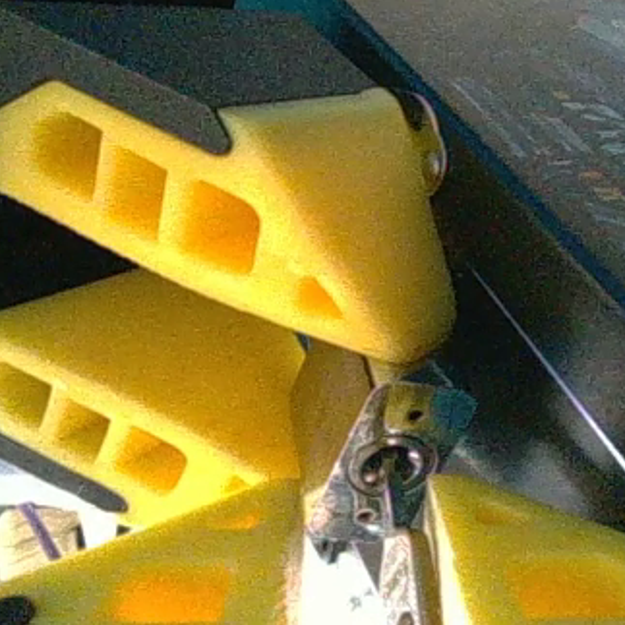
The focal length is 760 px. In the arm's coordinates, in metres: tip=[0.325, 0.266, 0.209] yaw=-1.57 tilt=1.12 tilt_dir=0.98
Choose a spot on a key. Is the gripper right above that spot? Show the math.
Key: at (405, 585)
Going straight down, the gripper lands at: (395, 509)
Gap right in the image: about 0.006 m
Gap up in the image: about -0.007 m
Image right, in the arm's axes = (cos(yaw), sin(yaw)) = (cos(-1.57), sin(-1.57)) = (0.001, -1.000)
Image up, in the arm's axes = (-sin(yaw), cos(yaw)) = (1.000, 0.001)
Move = gap right * image right + gap up * image up = 0.006 * (0.001, -1.000) + (-0.007) * (1.000, 0.001) = (-0.007, -0.006) m
New position = tip + move = (0.325, 0.266) + (-0.007, -0.006) = (0.318, 0.260) m
Length of the move = sqrt((-0.007)^2 + (-0.006)^2) = 0.009 m
Lined up (within 0.02 m)? 0.009 < 0.02, so yes
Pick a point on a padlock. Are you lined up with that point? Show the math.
Padlock: at (397, 465)
Going straight down, the gripper lands at: (395, 509)
Gap right in the image: about -0.002 m
Gap up in the image: about 0.005 m
Image right, in the arm's axes = (cos(yaw), sin(yaw)) = (cos(-1.57), sin(-1.57)) = (0.001, -1.000)
Image up, in the arm's axes = (-sin(yaw), cos(yaw)) = (1.000, 0.001)
Move = gap right * image right + gap up * image up = -0.002 * (0.001, -1.000) + 0.005 * (1.000, 0.001) = (0.005, 0.002) m
New position = tip + move = (0.325, 0.266) + (0.005, 0.002) = (0.330, 0.268) m
Length of the move = sqrt(0.005^2 + 0.002^2) = 0.005 m
Lined up (within 0.02 m)? 0.005 < 0.02, so yes
